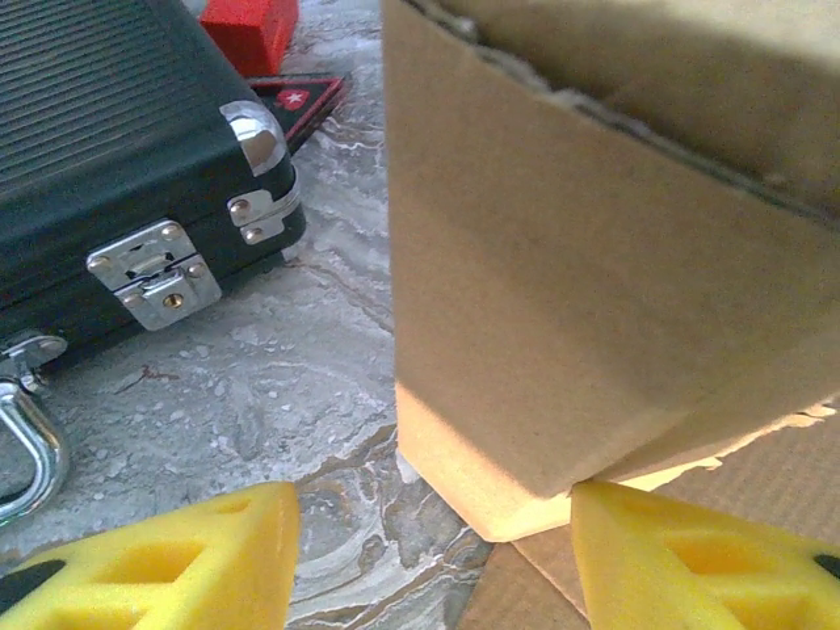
Which gripper side, left or right, should face away from the metal handle for a sideways push, as the camera sees it?
[A] right
[B] left
A
Of left or right, which half of the picture contains the metal handle?
[A] right
[B] left
B
